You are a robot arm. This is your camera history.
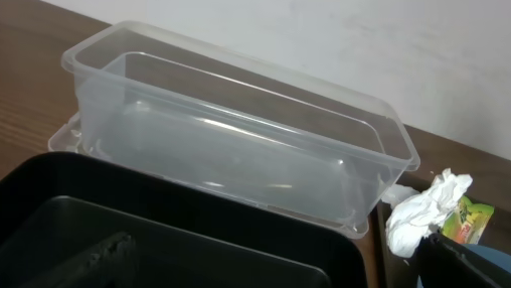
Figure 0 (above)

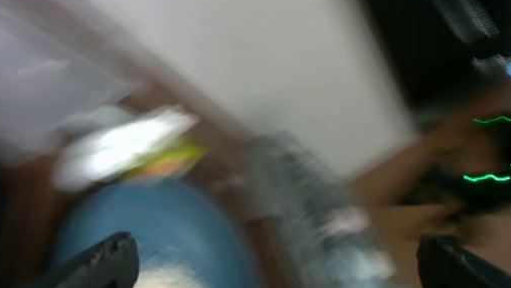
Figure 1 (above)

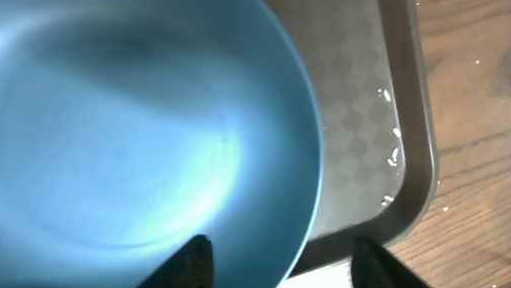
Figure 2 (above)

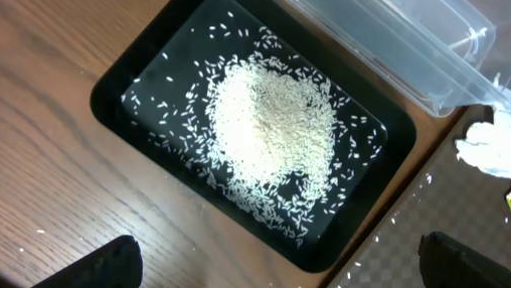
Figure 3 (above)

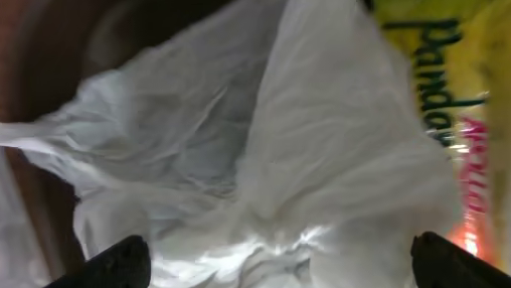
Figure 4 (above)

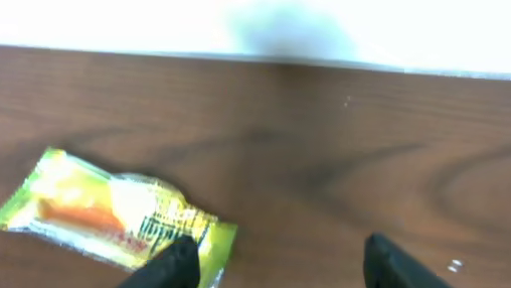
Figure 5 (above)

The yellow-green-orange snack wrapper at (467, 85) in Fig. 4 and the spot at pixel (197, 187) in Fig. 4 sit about 9 cm from each other.
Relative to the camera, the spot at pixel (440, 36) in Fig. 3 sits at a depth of 37 cm.
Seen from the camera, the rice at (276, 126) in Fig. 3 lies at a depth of 34 cm.
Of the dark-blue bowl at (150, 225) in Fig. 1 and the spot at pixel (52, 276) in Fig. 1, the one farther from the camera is the dark-blue bowl at (150, 225) in Fig. 1.
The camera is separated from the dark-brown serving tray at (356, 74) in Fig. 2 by 19 cm.
